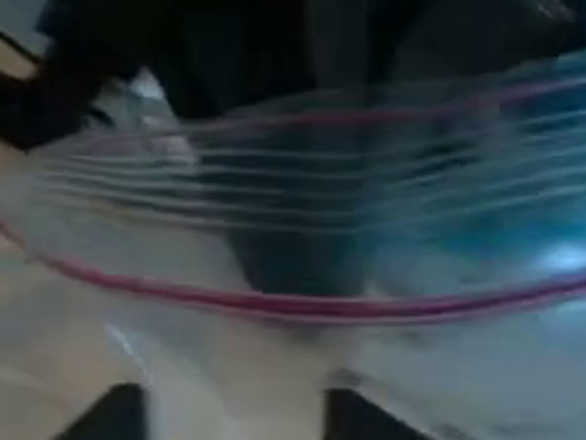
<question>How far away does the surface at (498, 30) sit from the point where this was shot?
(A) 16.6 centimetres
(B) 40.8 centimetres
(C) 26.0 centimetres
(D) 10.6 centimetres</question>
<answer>(A) 16.6 centimetres</answer>
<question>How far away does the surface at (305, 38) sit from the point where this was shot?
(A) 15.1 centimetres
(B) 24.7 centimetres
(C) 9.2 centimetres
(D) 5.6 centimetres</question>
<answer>(A) 15.1 centimetres</answer>
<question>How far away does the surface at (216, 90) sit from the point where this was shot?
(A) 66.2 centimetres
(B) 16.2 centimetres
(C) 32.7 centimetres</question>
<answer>(B) 16.2 centimetres</answer>
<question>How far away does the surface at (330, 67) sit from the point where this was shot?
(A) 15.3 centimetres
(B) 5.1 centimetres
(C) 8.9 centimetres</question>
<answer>(A) 15.3 centimetres</answer>
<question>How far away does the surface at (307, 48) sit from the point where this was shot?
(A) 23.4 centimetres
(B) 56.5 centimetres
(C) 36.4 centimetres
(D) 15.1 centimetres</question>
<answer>(D) 15.1 centimetres</answer>
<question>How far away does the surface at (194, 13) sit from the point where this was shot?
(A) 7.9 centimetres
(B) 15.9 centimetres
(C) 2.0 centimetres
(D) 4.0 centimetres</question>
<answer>(B) 15.9 centimetres</answer>
